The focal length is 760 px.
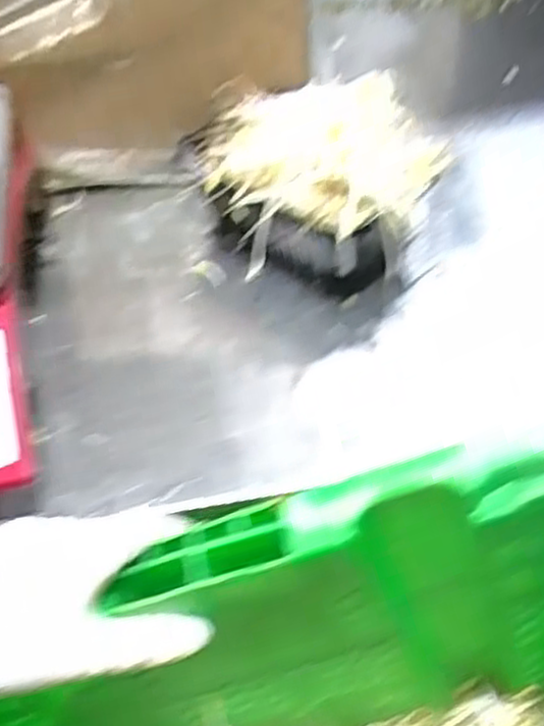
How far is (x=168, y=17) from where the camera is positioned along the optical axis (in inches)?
23.61

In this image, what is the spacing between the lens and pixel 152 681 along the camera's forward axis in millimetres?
402

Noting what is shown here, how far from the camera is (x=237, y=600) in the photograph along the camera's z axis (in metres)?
0.350

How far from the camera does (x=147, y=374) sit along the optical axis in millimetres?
522

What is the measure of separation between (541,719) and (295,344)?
0.931 ft

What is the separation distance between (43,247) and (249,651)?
378 millimetres

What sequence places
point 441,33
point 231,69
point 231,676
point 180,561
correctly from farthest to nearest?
point 441,33 > point 231,69 > point 231,676 > point 180,561

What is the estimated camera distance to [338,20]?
85.9cm

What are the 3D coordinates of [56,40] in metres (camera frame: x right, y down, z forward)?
(-0.164, -0.244, 0.591)

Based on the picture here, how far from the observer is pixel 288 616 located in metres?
0.368

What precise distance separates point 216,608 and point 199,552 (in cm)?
2.8

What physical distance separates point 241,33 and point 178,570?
45.2 cm

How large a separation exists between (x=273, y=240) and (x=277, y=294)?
44 mm

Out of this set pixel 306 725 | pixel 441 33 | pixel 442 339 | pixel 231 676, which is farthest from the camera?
pixel 441 33

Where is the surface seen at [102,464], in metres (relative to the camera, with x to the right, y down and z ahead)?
(-0.105, 0.063, 0.469)

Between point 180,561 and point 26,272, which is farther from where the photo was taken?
point 26,272

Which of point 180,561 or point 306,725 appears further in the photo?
point 306,725

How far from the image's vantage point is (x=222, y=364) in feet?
1.700

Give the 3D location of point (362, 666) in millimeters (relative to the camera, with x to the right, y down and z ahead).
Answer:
(51, 171, 420)

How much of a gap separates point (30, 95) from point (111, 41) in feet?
0.280

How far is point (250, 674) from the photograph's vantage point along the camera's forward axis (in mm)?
408

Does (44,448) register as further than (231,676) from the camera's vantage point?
Yes

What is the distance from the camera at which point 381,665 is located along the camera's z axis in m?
0.424
